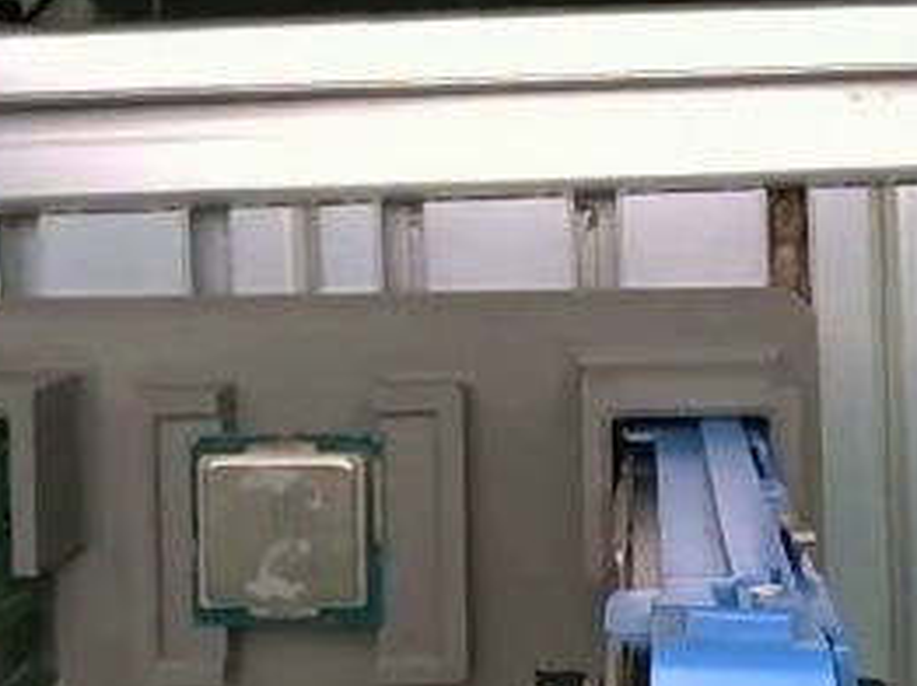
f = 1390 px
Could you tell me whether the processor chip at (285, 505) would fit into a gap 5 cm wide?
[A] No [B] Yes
[B]
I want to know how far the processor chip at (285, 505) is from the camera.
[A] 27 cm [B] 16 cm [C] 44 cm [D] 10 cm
[A]
